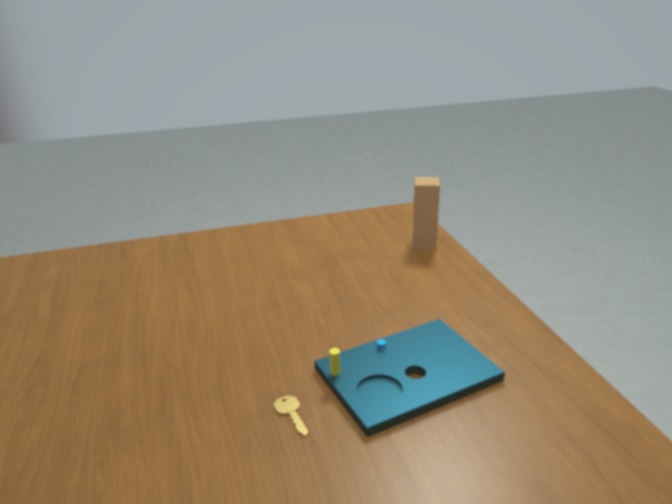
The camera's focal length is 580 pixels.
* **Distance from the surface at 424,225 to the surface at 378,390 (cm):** 29.5
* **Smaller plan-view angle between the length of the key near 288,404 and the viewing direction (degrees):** 25
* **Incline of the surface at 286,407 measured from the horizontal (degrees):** 2
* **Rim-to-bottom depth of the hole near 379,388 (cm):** 0.4
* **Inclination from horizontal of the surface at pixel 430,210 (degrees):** 90
